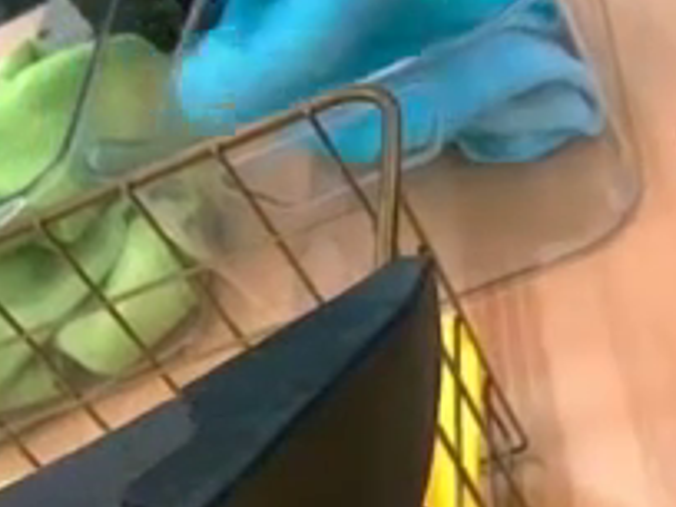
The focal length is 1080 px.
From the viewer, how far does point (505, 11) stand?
37.7 cm

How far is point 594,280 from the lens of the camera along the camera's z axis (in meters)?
0.37

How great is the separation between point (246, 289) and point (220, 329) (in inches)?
0.92

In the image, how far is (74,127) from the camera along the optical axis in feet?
1.53

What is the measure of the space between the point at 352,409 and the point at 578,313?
0.29m

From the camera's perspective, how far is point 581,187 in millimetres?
402

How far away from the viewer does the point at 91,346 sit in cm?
47.1

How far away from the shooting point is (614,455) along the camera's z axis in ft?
1.04

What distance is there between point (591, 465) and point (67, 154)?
25.6cm

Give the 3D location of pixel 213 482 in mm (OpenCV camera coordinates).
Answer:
(-7, 13, 69)

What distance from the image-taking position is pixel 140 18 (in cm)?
53.1

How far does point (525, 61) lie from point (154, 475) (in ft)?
1.08

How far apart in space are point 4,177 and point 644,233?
26.9 cm

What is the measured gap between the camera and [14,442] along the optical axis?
1.581 feet

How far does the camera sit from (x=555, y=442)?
33.2 centimetres

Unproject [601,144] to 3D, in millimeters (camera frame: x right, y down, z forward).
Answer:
(103, -42, 412)

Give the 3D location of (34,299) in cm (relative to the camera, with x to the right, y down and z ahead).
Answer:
(-11.6, 1.6, 47.6)

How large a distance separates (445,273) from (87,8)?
28.5cm
